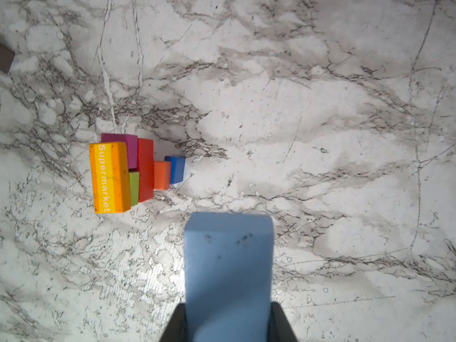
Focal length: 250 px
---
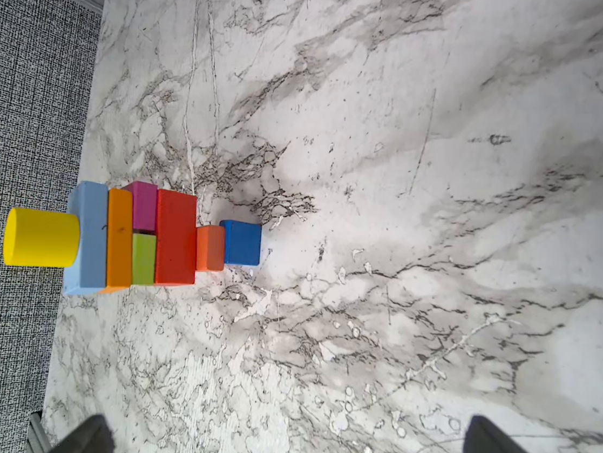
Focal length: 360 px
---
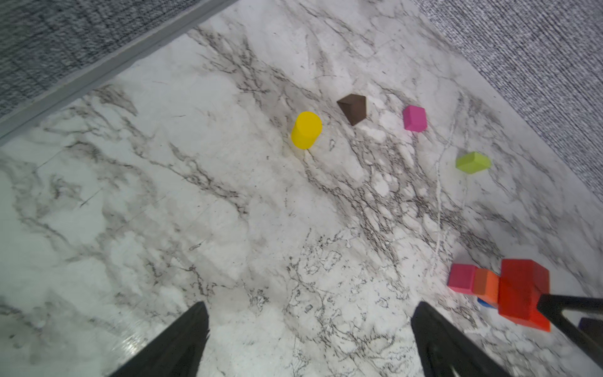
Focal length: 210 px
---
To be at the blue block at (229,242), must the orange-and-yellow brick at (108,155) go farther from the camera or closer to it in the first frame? Closer.
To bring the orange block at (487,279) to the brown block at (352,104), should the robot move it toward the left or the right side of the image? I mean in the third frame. Left.
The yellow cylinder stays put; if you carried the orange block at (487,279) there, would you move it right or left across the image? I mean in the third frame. Left.
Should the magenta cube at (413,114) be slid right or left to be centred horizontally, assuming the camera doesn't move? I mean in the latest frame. Left.
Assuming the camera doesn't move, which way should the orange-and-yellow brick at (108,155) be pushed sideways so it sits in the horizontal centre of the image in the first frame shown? Right.
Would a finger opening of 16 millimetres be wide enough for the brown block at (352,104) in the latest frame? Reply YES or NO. NO.
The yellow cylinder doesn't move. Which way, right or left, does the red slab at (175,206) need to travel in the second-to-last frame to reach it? Left.
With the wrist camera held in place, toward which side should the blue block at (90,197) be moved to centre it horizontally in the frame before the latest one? Right.
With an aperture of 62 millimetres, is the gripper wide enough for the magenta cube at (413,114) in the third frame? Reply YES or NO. YES.
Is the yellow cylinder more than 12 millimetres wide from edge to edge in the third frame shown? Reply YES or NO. YES.
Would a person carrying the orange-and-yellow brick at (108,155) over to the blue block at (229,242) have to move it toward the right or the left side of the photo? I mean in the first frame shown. Right.
